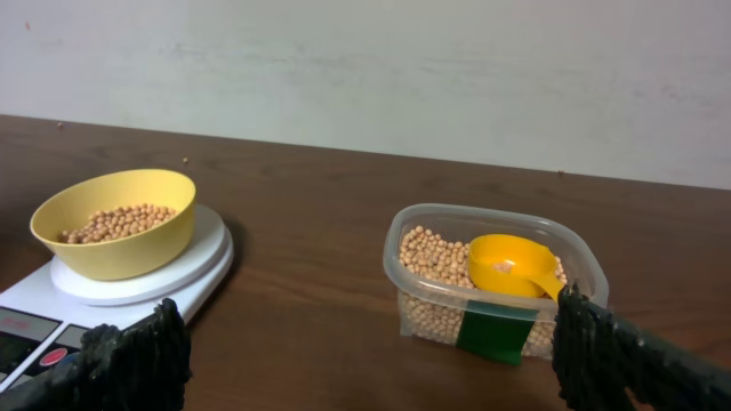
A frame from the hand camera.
So how far away from us is the bowl at (114, 223) in this picture?
=> Roughly 33.5 cm.
I'm checking: the surface at (632, 340) further than 20 cm from the camera? Answer yes or no.
=> No.
Compute the norm of the vector from the surface at (18, 45) to the bowl at (114, 223).
=> Roughly 57.7 cm.
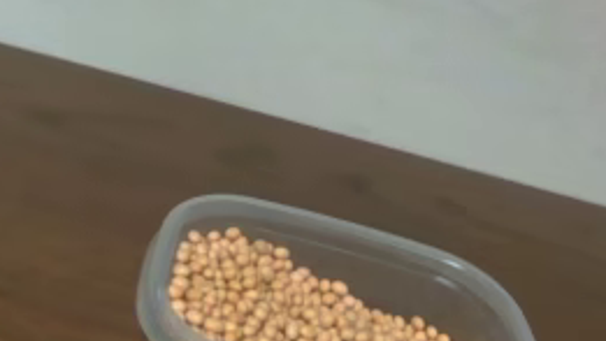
So how far away from us is the surface at (286, 100) in this picture?
=> Roughly 61.9 cm.
I'm checking: the surface at (384, 163) further than 38 cm from the camera? Answer yes or no.
=> Yes.
Compute the norm of the vector from the beans at (312, 318) to the surface at (140, 244).
=> Roughly 13.6 cm.
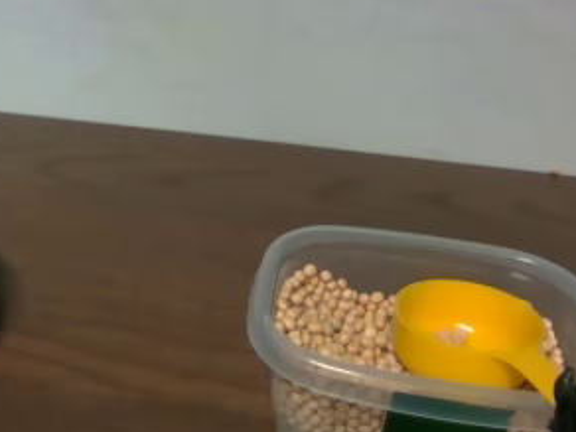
So how far away from us is the surface at (182, 419) in this picture?
=> Roughly 31.6 cm.
I'm checking: the yellow scoop at (472, 332) further than 70 cm from the camera? Answer yes or no.
=> No.
Compute the norm of the vector from the beans at (332, 318) to the yellow scoop at (472, 332).
=> Roughly 6.6 cm.
